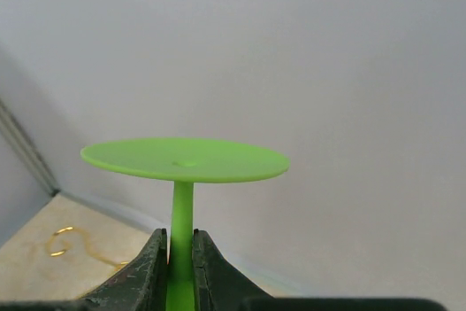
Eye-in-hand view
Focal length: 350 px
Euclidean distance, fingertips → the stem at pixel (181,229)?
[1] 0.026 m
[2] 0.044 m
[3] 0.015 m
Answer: [1]
